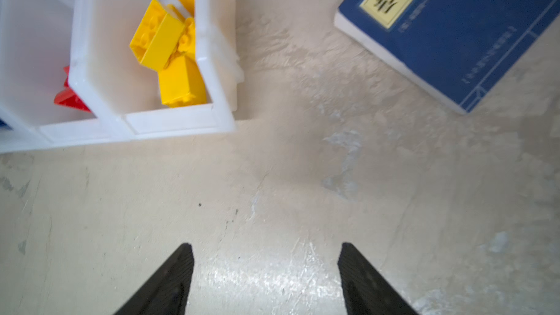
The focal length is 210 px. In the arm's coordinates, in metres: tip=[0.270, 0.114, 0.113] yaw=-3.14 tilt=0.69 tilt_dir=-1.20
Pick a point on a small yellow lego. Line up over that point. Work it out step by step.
Small yellow lego: pixel (160, 29)
Where the gripper would land: (295, 217)
Gap right in the image ~ -0.101 m
Gap up in the image ~ 0.150 m
Image right, in the arm's axes = (cos(yaw), sin(yaw)) = (cos(-3.14), sin(-3.14)) = (-1.000, -0.002)
Image up, in the arm's axes = (-sin(yaw), cos(yaw)) = (0.002, -1.000)
Move = gap right * image right + gap up * image up = -0.101 * (-1.000, -0.002) + 0.150 * (0.002, -1.000) = (0.101, -0.150) m
Target = tip + move = (0.270, 0.114) + (0.101, -0.150) = (0.371, -0.036) m
Distance to move = sqrt(0.101**2 + (-0.150)**2) = 0.181 m
Lined up to begin with (within 0.02 m)? 0.181 >= 0.02, so no
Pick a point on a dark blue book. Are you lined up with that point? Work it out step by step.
Dark blue book: pixel (450, 18)
Where the gripper would land: (295, 217)
Gap right in the image ~ 0.129 m
Gap up in the image ~ 0.150 m
Image right, in the arm's axes = (cos(yaw), sin(yaw)) = (cos(-3.14), sin(-3.14)) = (-1.000, -0.002)
Image up, in the arm's axes = (-sin(yaw), cos(yaw)) = (0.002, -1.000)
Move = gap right * image right + gap up * image up = 0.129 * (-1.000, -0.002) + 0.150 * (0.002, -1.000) = (-0.129, -0.150) m
Target = tip + move = (0.270, 0.114) + (-0.129, -0.150) = (0.141, -0.036) m
Distance to move = sqrt((-0.129)**2 + (-0.150)**2) = 0.198 m
Lined up (within 0.02 m)? 0.198 >= 0.02, so no
